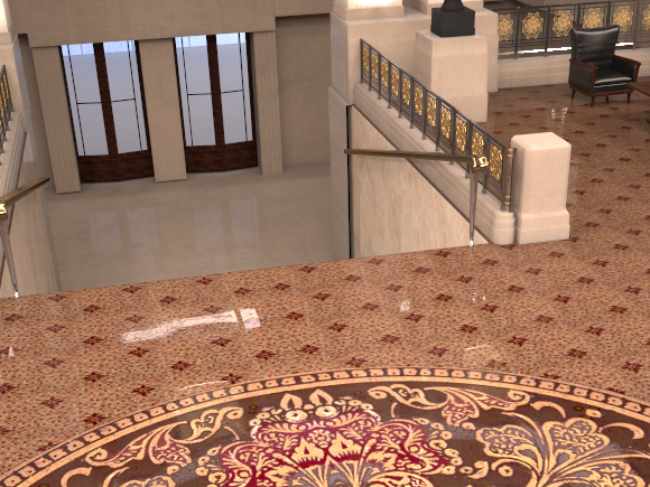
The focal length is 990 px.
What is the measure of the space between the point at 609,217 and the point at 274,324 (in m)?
3.47

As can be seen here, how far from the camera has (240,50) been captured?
64.3 ft

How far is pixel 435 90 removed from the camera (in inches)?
458

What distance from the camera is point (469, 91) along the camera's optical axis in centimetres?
1172

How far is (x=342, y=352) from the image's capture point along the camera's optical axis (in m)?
6.63

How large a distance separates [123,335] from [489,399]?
2635 mm

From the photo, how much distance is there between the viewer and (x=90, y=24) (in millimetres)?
18296

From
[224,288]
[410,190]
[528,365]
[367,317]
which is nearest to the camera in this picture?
[528,365]

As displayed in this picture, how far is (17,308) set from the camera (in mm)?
7445

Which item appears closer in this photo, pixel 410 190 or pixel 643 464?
pixel 643 464

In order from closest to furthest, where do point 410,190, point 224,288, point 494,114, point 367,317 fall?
point 367,317, point 224,288, point 410,190, point 494,114

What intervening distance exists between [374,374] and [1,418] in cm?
234

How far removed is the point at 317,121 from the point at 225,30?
2757 mm

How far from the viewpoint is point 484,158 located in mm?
7929

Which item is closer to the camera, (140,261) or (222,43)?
(140,261)

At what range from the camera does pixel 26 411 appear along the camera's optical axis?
603 centimetres

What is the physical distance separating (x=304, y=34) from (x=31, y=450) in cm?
1517

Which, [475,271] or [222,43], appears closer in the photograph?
[475,271]

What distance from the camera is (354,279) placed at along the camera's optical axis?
7749 millimetres

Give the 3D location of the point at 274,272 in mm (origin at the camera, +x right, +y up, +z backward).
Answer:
(-407, -236, -7924)

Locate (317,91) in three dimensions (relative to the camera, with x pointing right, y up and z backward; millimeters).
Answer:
(-143, 2988, -20264)

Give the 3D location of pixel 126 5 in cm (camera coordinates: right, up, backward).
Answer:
(-353, 418, -1832)

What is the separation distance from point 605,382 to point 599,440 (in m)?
0.68
